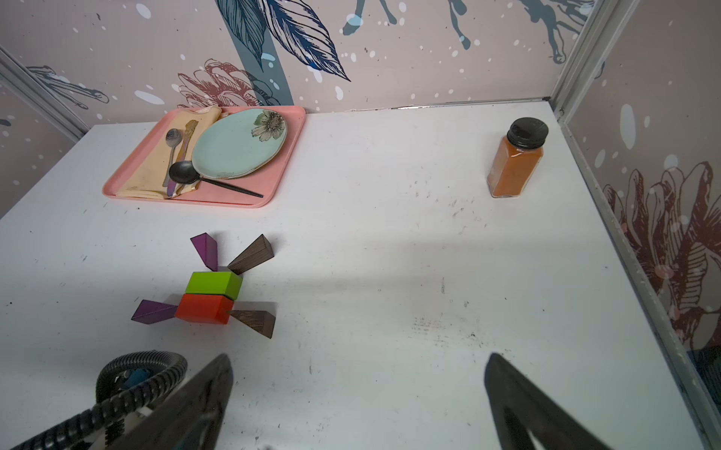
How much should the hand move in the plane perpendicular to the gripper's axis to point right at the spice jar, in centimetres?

right by 20.2, then up by 1.7

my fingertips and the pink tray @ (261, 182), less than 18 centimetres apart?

no

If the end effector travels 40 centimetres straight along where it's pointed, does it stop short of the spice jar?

no

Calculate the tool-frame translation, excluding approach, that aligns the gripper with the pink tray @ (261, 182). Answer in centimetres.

left by 18.7, then down by 6.0

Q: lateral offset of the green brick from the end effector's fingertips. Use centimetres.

left by 19.8

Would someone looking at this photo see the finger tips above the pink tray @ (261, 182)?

no

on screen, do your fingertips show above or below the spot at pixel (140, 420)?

above

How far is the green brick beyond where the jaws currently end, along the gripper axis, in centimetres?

21.1

